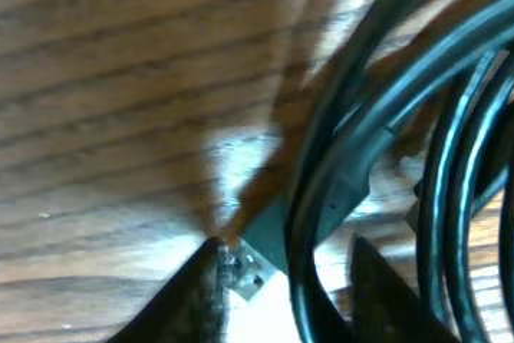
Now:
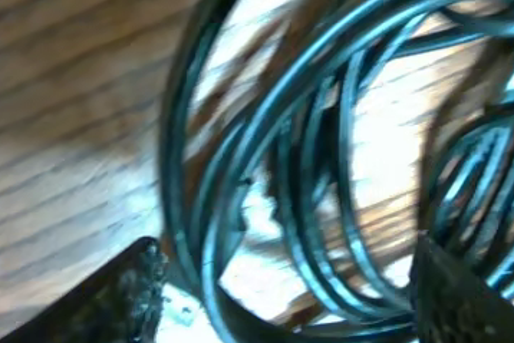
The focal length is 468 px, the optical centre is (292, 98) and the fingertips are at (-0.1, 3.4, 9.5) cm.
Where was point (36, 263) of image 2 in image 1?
[127, 230]
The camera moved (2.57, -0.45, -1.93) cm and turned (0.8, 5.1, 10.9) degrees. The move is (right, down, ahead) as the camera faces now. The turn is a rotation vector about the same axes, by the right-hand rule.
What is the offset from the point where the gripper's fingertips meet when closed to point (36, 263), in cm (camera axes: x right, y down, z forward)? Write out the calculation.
Same point in image 1: (127, 230)
Lens distortion: small
With the camera's turn undone = (127, 230) rotated by (-0.8, -5.1, -10.9) degrees = (108, 276)
Parallax in x = 108 - 36 = 72 px
Pixels from centre = 108 - 292 = -184 px
Depth = (focal length * move right - pixels from centre * move ahead) / parallax = (468 * 2.57 - (-184) * (-1.93)) / 72 = (1202.76 - 355.12) / 72 = 847.64 / 72 = 11.8 cm
Right of the camera = (x - centre x) * depth / focal length = (36 - 292) * 11.8 / 468 = -6.5 cm
Down from the camera = (y - centre y) * depth / focal length = (263 - 98) * 11.8 / 468 = 4.2 cm
From the fingertips = (right, down, depth) - fingertips = (-6.5, 4.2, 11.8) - (-0.1, 3.4, 9.5) = (-6.4, 0.8, 2.3) cm
Would closing now pinch that exact spot? no
